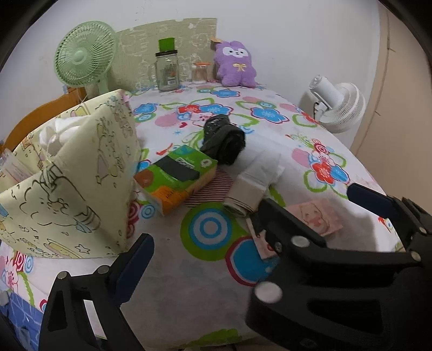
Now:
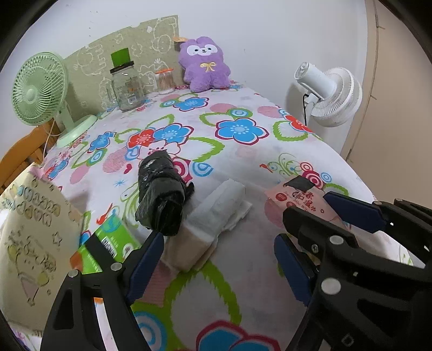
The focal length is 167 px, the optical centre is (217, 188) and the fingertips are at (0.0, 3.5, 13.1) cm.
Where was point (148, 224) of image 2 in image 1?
[214, 151]
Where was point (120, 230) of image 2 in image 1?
[194, 153]
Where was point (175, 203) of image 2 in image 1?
[239, 139]
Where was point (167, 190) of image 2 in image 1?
[236, 129]
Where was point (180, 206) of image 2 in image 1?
[241, 144]
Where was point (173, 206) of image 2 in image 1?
[236, 141]
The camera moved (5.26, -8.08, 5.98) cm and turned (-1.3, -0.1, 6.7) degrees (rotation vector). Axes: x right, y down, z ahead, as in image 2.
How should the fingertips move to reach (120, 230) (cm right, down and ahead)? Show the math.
Same point in image 1: (194, 153)
Lens distortion: too large to triangulate
Depth ≈ 12.0 cm
Right of the camera ≈ -8.2 cm
Down from the camera ≈ 3.5 cm
Offset = (right, down, depth) - fingertips = (-8.2, 3.5, 12.0) - (0.0, 3.5, 13.1) = (-8.2, 0.0, -1.1) cm
Would closing now pinch that exact spot? no
